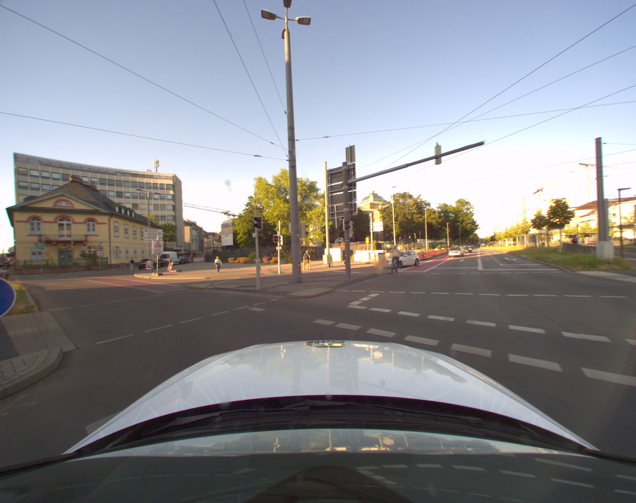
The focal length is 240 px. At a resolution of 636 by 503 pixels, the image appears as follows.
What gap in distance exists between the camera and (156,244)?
21.6 meters

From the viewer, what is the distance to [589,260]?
12.8 meters

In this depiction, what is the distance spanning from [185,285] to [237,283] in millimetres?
3177

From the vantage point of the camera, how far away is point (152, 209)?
72780mm

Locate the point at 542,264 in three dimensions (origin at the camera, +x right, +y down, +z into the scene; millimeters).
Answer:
(14356, 938, 15559)

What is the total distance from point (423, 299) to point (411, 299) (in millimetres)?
316

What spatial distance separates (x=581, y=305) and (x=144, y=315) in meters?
10.9

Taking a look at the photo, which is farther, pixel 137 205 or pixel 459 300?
pixel 137 205

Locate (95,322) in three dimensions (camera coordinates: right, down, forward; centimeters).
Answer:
(-562, 177, 589)

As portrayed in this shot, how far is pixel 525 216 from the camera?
39832 mm

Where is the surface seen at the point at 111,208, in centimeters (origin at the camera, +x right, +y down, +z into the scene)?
(-3769, -734, 4258)

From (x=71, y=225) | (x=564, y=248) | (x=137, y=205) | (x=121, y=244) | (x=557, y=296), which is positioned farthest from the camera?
(x=137, y=205)

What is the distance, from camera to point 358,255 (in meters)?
32.8

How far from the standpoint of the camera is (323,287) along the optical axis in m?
10.0

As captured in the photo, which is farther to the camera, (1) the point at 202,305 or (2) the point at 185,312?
(1) the point at 202,305

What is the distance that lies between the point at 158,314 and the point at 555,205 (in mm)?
32308

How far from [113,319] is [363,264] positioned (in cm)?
2264

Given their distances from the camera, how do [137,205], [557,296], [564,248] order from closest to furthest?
[557,296]
[564,248]
[137,205]

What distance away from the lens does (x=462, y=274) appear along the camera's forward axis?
497 inches

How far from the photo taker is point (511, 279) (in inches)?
398

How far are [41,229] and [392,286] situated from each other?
49868 mm

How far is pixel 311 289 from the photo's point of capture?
29.7 ft

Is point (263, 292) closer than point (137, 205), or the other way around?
point (263, 292)
